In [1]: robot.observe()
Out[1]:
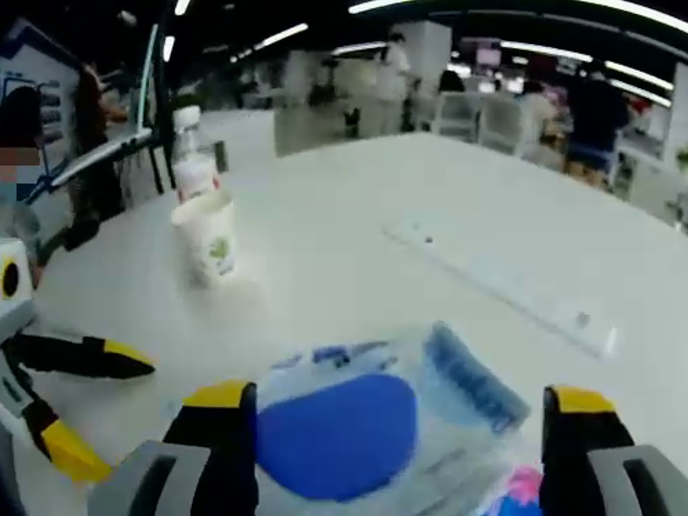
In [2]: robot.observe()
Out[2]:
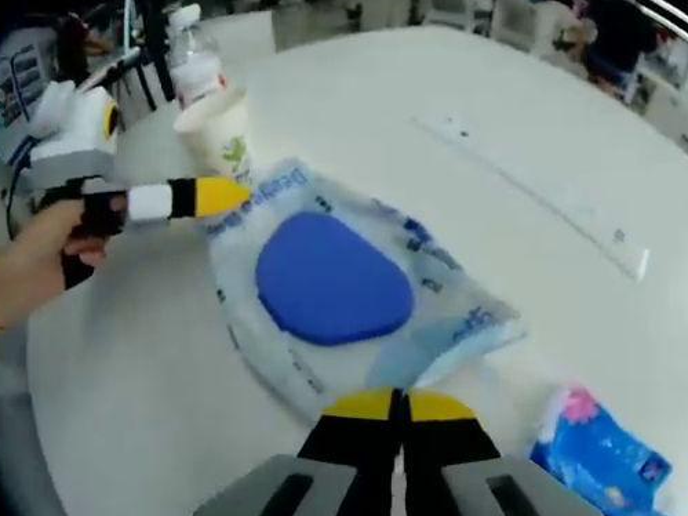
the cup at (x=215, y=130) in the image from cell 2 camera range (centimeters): 20
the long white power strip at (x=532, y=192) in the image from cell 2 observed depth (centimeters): 22
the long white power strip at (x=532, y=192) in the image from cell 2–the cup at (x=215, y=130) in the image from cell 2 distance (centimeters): 28
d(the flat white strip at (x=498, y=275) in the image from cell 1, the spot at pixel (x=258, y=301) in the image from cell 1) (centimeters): 25
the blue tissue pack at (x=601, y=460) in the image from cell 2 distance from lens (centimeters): 9
